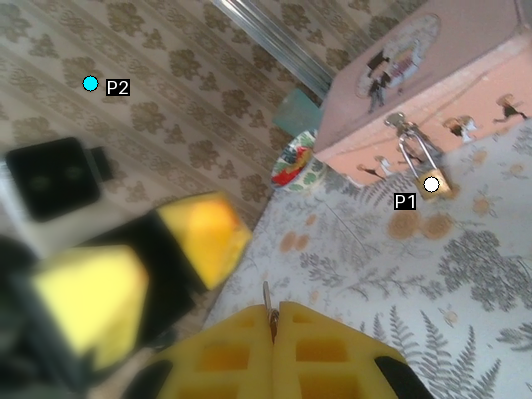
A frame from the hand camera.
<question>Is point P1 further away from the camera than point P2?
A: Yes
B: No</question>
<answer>B</answer>
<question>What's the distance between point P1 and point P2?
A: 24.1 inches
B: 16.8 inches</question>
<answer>A</answer>
